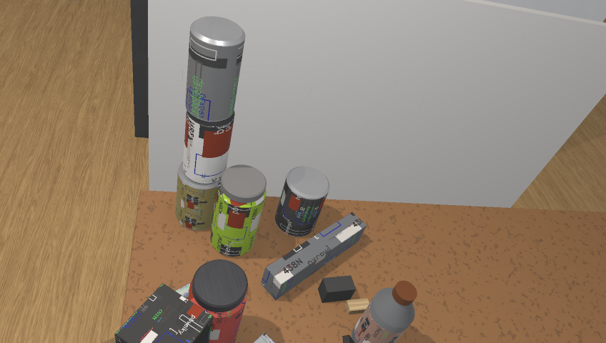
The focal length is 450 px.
Prompt: The box at <311, 255> and the spot at <338, 118>: which one is nearer to the camera?
(A) the box at <311, 255>
(B) the spot at <338, 118>
Response: A

Prompt: The can at <301, 201> and the bottle at <386, 315>: which one is nearer to the camera?
(A) the can
(B) the bottle
Response: B

Prompt: The spot at <581, 285> and the spot at <16, 155>: which one is nearer to the camera?
(A) the spot at <16, 155>
(B) the spot at <581, 285>
Response: B

Prompt: The spot at <13, 163> and the spot at <393, 289>: which one is nearer to the camera?
(A) the spot at <13, 163>
(B) the spot at <393, 289>
Response: B

Prompt: The spot at <392, 9> and the spot at <143, 341>: which one is nearer to the camera?
(A) the spot at <392, 9>
(B) the spot at <143, 341>
Response: B

